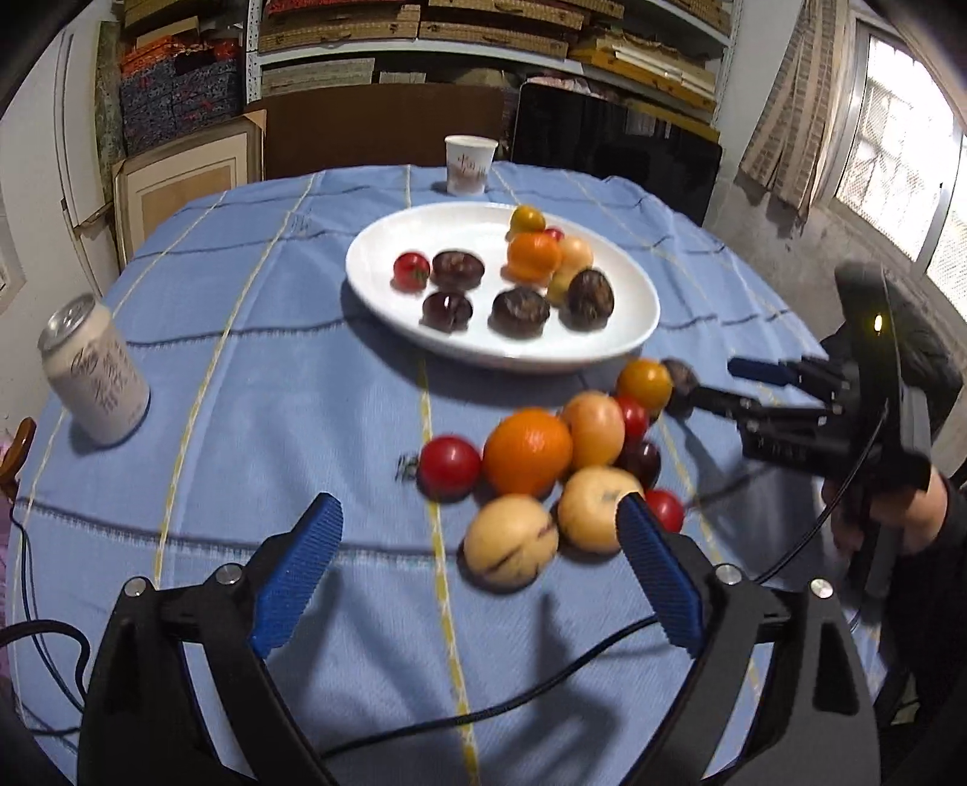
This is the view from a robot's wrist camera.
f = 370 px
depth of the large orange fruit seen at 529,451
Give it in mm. Close to 163 mm.
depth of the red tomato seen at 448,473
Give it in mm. Close to 170 mm.
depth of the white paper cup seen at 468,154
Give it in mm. Close to 412 mm.
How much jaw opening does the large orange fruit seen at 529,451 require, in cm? It measures about 3.7 cm.
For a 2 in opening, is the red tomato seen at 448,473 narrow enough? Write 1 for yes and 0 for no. 1
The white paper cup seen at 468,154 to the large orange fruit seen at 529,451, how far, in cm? Estimated: 42.6 cm.
